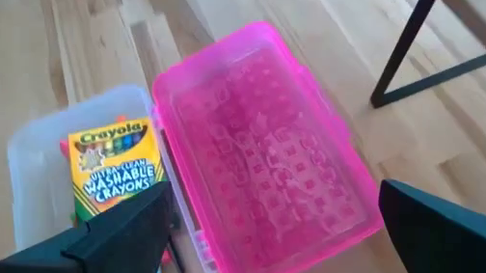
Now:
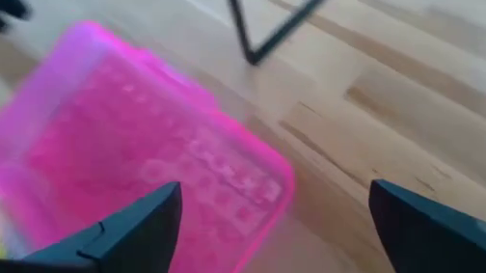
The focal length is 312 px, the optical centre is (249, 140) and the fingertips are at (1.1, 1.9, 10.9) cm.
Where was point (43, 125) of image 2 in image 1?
[197, 83]
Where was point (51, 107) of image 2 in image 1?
[208, 72]
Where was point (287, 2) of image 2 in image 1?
[421, 65]
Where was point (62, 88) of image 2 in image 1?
[222, 61]
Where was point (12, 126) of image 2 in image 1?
[175, 77]
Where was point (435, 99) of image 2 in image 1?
out of view
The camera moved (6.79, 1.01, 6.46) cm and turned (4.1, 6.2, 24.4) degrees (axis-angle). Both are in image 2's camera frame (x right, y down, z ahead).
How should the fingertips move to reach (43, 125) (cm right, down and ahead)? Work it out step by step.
Match in image 1: (197, 83)
Lens distortion: small
Without the rotation = (197, 83) rotated by (-4.1, -6.2, -24.4) degrees = (148, 138)
Disparity in x = 148 - 43 = 105 px
Pixels from centre = 148 - 249 = -101 px
Depth = (focal length * move right - pixels from centre * move ahead) / disparity = (312 * 6.79 - (-101) * 6.46) / 105 = (2118.48 - (-652.46)) / 105 = 2770.94 / 105 = 26.4 cm
Right of the camera ~ -17.6 cm
Down from the camera ~ -1.3 cm
From the fingertips = (right, down, depth) - fingertips = (-17.6, -1.3, 26.4) - (1.1, 1.9, 10.9) = (-18.7, -3.2, 15.5) cm
Between the fingers? no
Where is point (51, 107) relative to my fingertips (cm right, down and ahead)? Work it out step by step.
Match in image 1: (208, 72)
Lens distortion: small
Without the rotation = (208, 72) rotated by (-4.1, -6.2, -24.4) degrees = (154, 123)
Disparity in x = 154 - 51 = 103 px
Pixels from centre = 154 - 249 = -95 px
Depth = (focal length * move right - pixels from centre * move ahead) / disparity = (312 * 6.79 - (-95) * 6.46) / 103 = (2118.48 - (-613.7)) / 103 = 2732.18 / 103 = 26.5 cm
Right of the camera ~ -17.0 cm
Down from the camera ~ -2.9 cm
From the fingertips = (right, down, depth) - fingertips = (-17.0, -2.9, 26.5) - (1.1, 1.9, 10.9) = (-18.1, -4.8, 15.6) cm
Between the fingers? no
